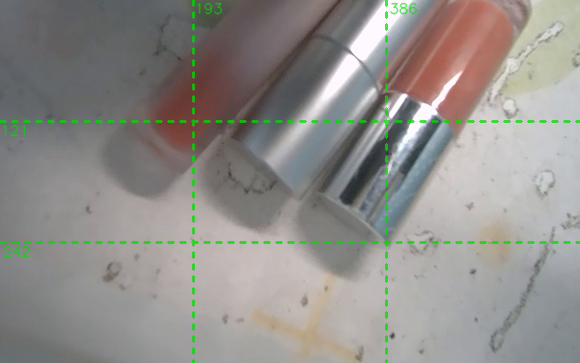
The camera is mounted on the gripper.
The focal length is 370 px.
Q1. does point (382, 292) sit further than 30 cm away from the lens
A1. no

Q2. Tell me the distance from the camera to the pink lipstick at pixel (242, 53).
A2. roughly 8.9 cm

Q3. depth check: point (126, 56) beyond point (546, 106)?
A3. no

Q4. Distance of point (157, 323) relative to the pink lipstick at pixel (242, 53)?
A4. roughly 6.9 cm

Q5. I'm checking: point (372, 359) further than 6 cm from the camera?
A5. yes

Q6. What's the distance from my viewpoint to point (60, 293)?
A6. roughly 9.7 cm

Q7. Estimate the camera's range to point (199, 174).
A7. roughly 10.3 cm

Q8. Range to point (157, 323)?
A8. roughly 10.2 cm

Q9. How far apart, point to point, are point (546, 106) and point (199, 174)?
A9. roughly 11.6 cm

